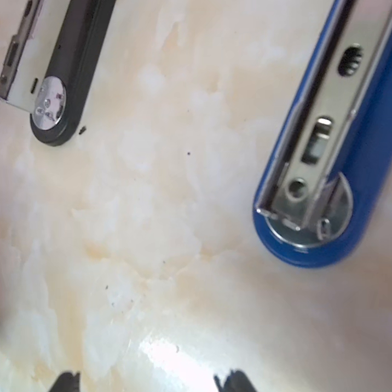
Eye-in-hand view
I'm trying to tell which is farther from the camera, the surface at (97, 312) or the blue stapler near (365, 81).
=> The surface at (97, 312)
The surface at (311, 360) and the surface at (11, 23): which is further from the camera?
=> The surface at (11, 23)
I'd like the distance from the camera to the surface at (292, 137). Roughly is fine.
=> Approximately 5 in
